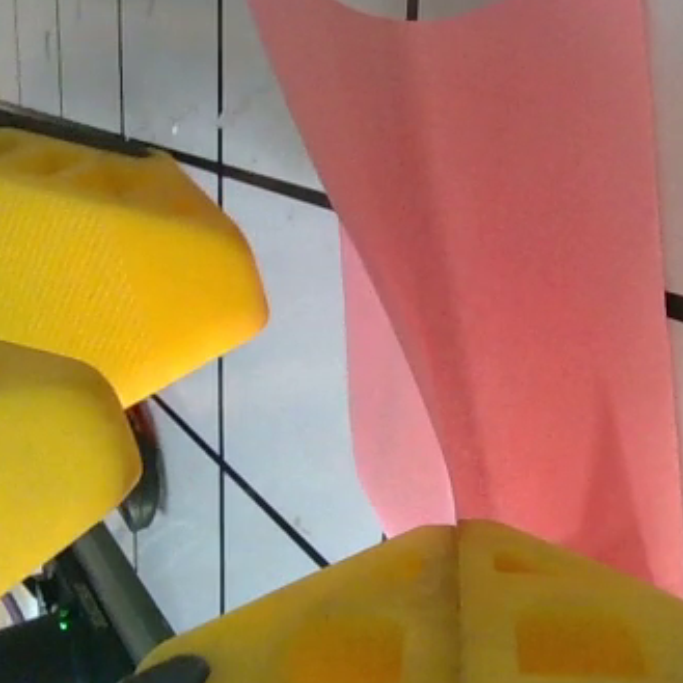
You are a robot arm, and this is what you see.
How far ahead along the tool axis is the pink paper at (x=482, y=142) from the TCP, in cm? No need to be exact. 7 centimeters forward.
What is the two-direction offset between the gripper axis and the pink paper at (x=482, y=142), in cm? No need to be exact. 1 centimeter right, 3 centimeters up.
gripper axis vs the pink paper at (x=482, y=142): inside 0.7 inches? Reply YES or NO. NO
